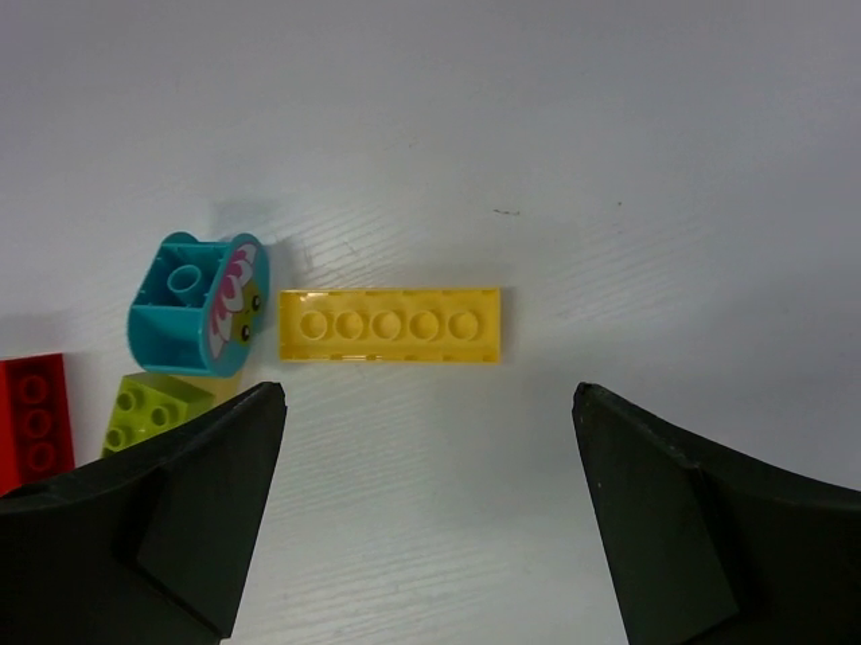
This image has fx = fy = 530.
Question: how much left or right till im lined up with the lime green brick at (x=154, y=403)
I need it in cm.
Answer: 10.8 centimetres to the left

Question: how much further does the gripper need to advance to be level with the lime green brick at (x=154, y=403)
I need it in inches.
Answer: Around 1.2 inches

